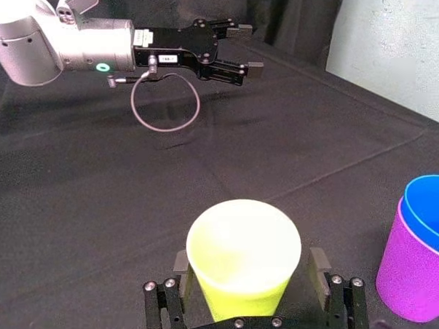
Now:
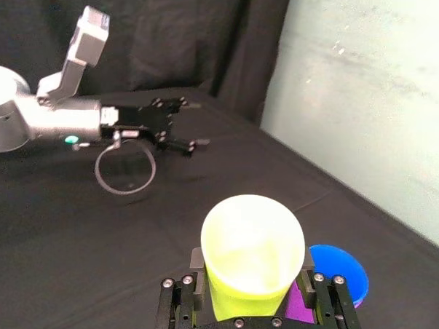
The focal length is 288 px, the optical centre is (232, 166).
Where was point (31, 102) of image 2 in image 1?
[54, 22]
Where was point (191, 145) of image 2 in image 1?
[242, 68]
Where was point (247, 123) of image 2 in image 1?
[309, 66]
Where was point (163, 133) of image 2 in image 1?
[207, 55]
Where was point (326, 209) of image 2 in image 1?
[422, 152]
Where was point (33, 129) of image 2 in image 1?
[60, 55]
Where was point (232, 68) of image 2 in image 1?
[290, 9]
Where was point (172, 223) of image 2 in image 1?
[223, 167]
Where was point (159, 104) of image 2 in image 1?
[202, 25]
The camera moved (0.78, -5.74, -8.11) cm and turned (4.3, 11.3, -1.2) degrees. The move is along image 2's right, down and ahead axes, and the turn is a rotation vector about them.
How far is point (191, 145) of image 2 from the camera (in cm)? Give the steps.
Match in image 1: (242, 68)
Lens distortion: small
Corrected for the turn = (242, 68) rotated by (-4.3, -11.3, 1.2) degrees = (187, 90)
Shift in y = 90 - 145 = -55 px
Pixels from centre = 90 - 166 = -76 px
Depth = (focal length * move down - pixels from centre * move ahead) / shift = (288 * (-5.74) - (-76) * (-8.11)) / (-55) = (-1653.12 - 616.36) / (-55) = -2269.48 / (-55) = 41.3 cm
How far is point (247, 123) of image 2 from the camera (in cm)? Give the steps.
Match in image 1: (309, 66)
Lens distortion: small
Corrected for the turn = (309, 66) rotated by (-4.3, -11.3, 1.2) degrees = (251, 93)
Shift in y = 93 - 123 = -30 px
Pixels from centre = 93 - 166 = -73 px
Depth = (focal length * move down - pixels from centre * move ahead) / shift = (288 * (-5.74) - (-73) * (-8.11)) / (-30) = (-1653.12 - 592.03) / (-30) = -2245.15 / (-30) = 74.8 cm
